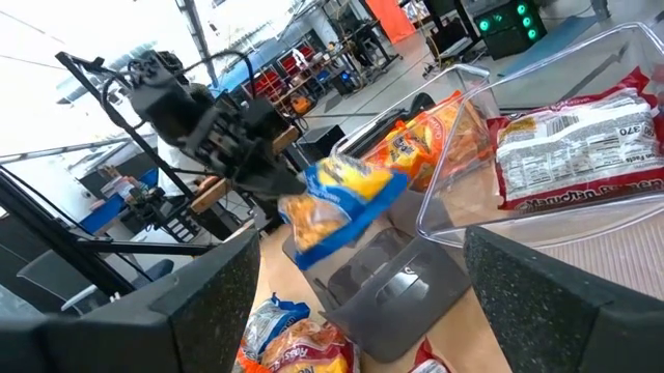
Must the end effector translate rightward to align with the red-and-white packet at pixel (577, 148)? True or false?
Answer: true
How far forward is the red-and-white packet at pixel (577, 148), measured from the fingertips along where the gripper points in centimetres? Digits only.
Answer: 17.3
